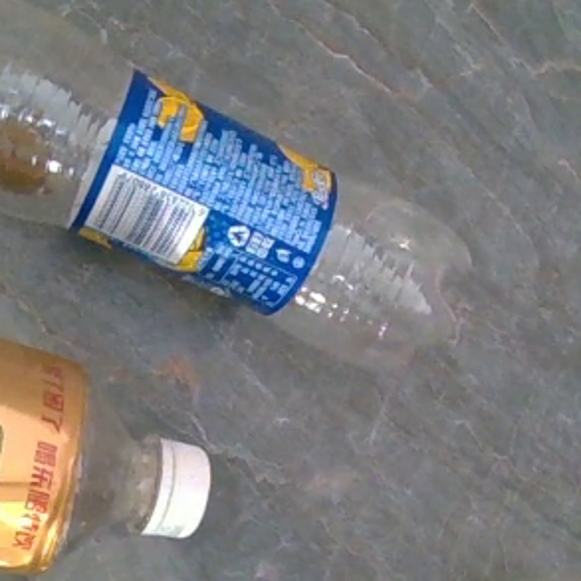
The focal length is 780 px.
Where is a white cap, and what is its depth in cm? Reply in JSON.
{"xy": [181, 502], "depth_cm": 23.5}
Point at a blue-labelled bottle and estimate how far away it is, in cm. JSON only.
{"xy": [18, 108], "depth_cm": 23.3}
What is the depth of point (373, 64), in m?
0.36
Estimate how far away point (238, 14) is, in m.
0.33
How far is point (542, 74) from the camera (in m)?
0.41
